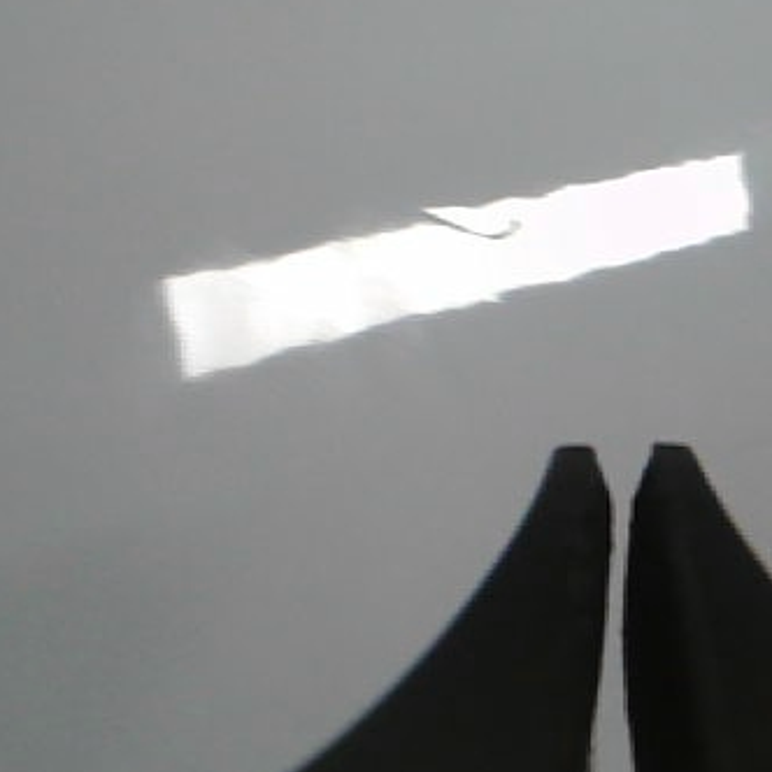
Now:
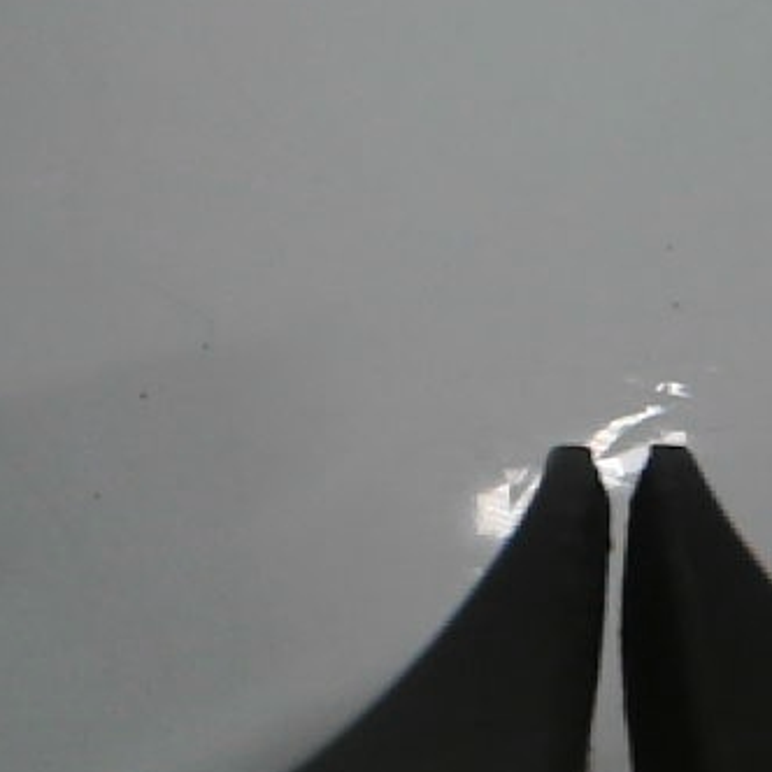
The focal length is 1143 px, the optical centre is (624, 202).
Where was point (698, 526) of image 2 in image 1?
on the gripper
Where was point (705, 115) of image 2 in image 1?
hidden
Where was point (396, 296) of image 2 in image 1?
out of view
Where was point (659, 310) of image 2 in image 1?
out of view
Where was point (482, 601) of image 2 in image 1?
on the gripper
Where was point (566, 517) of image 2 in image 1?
on the gripper
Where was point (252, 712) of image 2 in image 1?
out of view
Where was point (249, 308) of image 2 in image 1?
out of view
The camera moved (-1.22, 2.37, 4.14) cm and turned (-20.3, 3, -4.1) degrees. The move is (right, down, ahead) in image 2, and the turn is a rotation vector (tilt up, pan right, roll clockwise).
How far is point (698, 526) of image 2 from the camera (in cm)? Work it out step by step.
Same point in image 1: it moves with the camera, so can't triangulate
Depth ≈ 9.4 cm
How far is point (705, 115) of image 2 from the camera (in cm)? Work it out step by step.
Same point in image 1: hidden, so can't triangulate
Depth ≈ 20.3 cm
